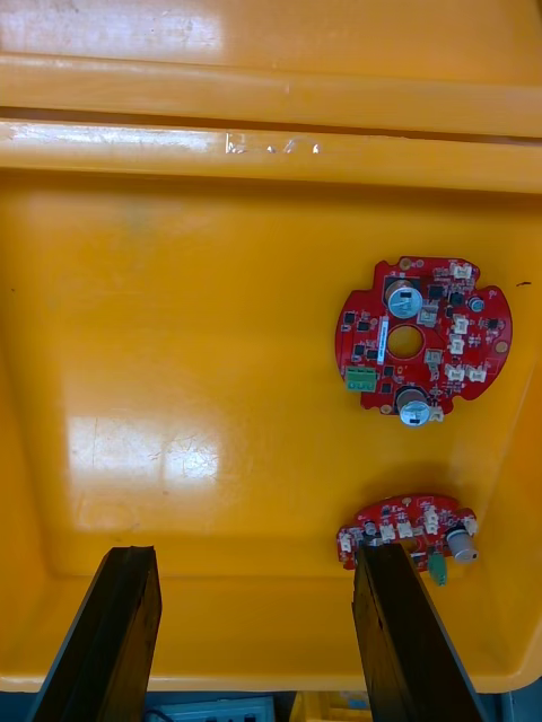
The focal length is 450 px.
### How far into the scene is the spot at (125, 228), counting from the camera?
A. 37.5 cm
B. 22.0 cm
B

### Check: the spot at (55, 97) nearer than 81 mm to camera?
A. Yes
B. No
B

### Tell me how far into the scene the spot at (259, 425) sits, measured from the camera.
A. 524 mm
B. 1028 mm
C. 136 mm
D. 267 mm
D

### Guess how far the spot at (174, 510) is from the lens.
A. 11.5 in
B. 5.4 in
A

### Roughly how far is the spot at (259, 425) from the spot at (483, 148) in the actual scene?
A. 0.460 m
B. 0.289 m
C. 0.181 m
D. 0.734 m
C

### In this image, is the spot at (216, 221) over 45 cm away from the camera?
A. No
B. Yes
A

